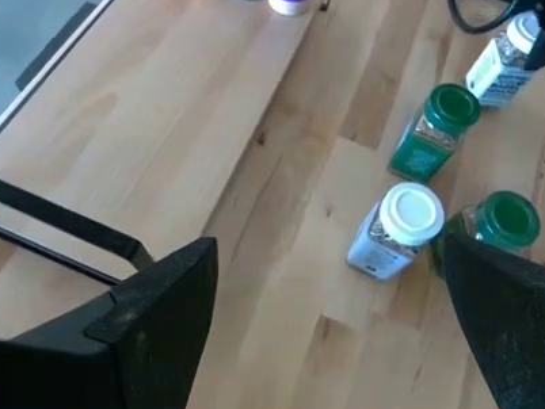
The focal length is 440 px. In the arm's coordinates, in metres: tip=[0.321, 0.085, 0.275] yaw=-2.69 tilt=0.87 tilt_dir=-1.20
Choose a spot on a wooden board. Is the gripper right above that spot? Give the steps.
Wooden board: at (125, 140)
Spot straight below the gripper: (265, 372)
Gap right in the image ≈ -0.131 m
Gap up in the image ≈ 0.180 m
Image right, in the arm's axes = (cos(yaw), sin(yaw)) = (cos(-2.69), sin(-2.69)) = (-0.900, -0.436)
Image up, in the arm's axes = (-sin(yaw), cos(yaw)) = (0.436, -0.900)
Move = gap right · image right + gap up · image up = -0.131 · (-0.900, -0.436) + 0.180 · (0.436, -0.900) = (0.196, -0.105) m
Goal = tip + move = (0.321, 0.085) + (0.196, -0.105) = (0.517, -0.020) m
Distance to move = √(0.196² + (-0.105)²) = 0.222 m
Lined up (within 0.02 m)? 0.222 ≥ 0.02, so no
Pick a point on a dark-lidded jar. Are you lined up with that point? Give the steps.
Dark-lidded jar: at (433, 138)
Spot straight below the gripper: (265, 372)
Gap right in the image ≈ 0.135 m
Gap up in the image ≈ 0.180 m
Image right, in the arm's axes = (cos(yaw), sin(yaw)) = (cos(-2.69), sin(-2.69)) = (-0.900, -0.436)
Image up, in the arm's axes = (-sin(yaw), cos(yaw)) = (0.436, -0.900)
Move = gap right · image right + gap up · image up = 0.135 · (-0.900, -0.436) + 0.180 · (0.436, -0.900) = (-0.043, -0.221) m
Goal = tip + move = (0.321, 0.085) + (-0.043, -0.221) = (0.278, -0.136) m
Distance to move = √((-0.043)² + (-0.221)²) = 0.225 m
Lined up (within 0.02 m)? 0.225 ≥ 0.02, so no
